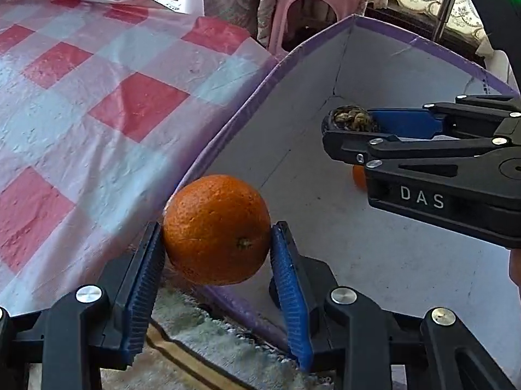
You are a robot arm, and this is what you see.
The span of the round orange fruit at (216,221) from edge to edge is 38mm.
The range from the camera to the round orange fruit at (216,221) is 110mm.
